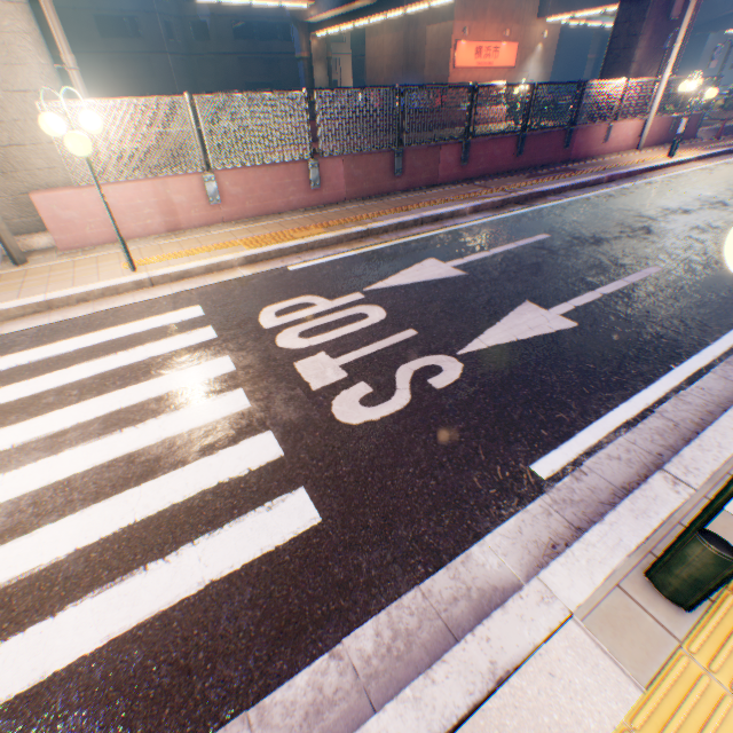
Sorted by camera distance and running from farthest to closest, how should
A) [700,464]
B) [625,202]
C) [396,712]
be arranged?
[625,202] → [700,464] → [396,712]

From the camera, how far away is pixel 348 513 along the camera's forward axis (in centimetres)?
270

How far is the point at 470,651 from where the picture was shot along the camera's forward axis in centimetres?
185

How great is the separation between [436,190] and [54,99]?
27.5ft

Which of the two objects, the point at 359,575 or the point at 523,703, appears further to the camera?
the point at 359,575

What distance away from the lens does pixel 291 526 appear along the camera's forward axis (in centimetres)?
263

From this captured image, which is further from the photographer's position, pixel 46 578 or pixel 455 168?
pixel 455 168

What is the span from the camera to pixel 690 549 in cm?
180

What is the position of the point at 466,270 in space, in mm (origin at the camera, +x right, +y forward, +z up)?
(1689, 6176, 1611)

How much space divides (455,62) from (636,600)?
36.1m

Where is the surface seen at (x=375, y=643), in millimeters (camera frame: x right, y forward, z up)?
(48, 2053, -1549)

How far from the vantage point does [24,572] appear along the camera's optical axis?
243 centimetres

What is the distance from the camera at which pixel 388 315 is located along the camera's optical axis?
5039 mm

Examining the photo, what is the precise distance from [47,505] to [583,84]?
15686mm

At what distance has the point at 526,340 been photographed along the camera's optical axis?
14.6 ft

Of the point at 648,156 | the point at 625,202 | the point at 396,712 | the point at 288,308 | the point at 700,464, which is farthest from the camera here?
the point at 648,156

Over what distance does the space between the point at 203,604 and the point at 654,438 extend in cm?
370

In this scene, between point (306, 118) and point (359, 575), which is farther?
point (306, 118)

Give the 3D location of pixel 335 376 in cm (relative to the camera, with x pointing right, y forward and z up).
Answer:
(-34, 400, -11)

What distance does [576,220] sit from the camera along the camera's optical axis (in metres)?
8.23

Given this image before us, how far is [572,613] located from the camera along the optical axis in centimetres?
198

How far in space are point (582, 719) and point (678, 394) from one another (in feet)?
10.3

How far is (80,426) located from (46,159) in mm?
6792
